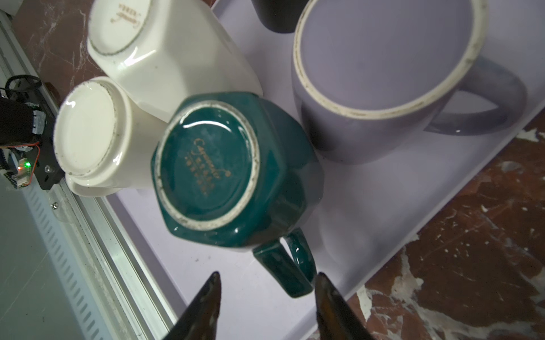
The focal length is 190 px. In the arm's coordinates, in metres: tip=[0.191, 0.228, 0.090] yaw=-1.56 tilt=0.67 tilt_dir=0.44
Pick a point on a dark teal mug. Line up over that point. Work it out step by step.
Dark teal mug: pixel (224, 170)
Spot straight below the gripper: (269, 278)
Gap right in the picture ≈ -0.006 m
Gap up in the picture ≈ 0.047 m
Picture right, in the arm's axes = (cos(yaw), sin(yaw)) = (cos(-1.56), sin(-1.56)) = (0.011, -1.000)
Picture up, in the arm's axes = (-sin(yaw), cos(yaw)) = (1.000, 0.011)
Move = gap right · picture right + gap up · picture up = -0.006 · (0.011, -1.000) + 0.047 · (1.000, 0.011) = (0.047, 0.007) m
Goal = tip + move = (0.191, 0.228) + (0.047, 0.007) = (0.238, 0.235) m
Distance to move = √(0.047² + 0.007²) = 0.048 m
Already lined up (within 0.02 m)? 0.048 ≥ 0.02, so no
